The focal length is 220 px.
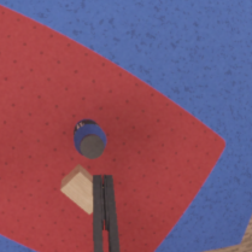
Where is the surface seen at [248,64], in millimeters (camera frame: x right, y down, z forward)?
(274, -136, 436)

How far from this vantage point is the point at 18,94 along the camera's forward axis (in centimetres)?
34.0

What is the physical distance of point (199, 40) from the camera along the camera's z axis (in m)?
0.400

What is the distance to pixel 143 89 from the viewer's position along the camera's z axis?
1.276 feet

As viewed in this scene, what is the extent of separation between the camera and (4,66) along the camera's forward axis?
12.89 inches

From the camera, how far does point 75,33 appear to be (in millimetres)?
348

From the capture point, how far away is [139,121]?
39.5cm

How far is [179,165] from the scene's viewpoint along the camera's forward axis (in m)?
0.428

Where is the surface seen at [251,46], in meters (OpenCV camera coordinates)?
(0.285, -0.177, 0.432)

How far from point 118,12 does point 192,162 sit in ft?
1.024

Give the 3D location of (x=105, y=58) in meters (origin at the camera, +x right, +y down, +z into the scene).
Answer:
(-0.032, -0.114, 0.365)

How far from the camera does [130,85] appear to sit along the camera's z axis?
38.2 cm

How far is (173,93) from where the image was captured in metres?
0.403
